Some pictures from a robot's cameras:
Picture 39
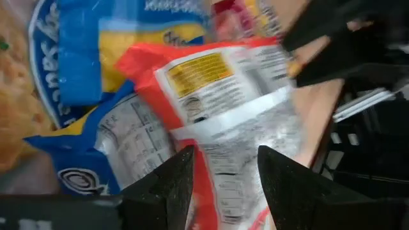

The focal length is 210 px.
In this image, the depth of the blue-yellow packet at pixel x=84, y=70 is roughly 97 millimeters.
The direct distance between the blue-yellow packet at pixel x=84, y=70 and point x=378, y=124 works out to 722 millimeters.
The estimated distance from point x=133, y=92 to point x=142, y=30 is 33 millimeters.
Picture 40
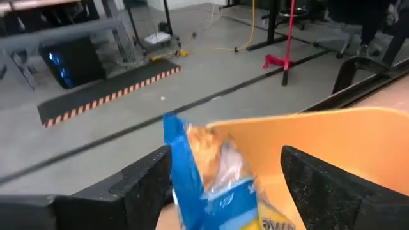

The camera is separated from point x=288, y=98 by 1799 millimeters.
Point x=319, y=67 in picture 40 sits 2235 millimeters from the camera.
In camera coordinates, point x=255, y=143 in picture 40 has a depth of 203 millimeters.
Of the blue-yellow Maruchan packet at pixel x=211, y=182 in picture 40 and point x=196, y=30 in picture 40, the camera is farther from point x=196, y=30 in picture 40.
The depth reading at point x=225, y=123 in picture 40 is 189 millimeters.
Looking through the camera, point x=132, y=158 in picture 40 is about 1319 millimeters away.
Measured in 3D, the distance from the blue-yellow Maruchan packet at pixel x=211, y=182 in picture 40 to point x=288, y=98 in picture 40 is 1841 millimeters.
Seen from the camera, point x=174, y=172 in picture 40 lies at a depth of 114 millimeters.
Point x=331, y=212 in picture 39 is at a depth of 52 millimeters.
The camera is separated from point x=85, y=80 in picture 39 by 97 millimeters.
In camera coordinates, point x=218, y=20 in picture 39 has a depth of 216 millimeters.
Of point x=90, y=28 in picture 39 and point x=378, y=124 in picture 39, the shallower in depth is point x=90, y=28 in picture 39.
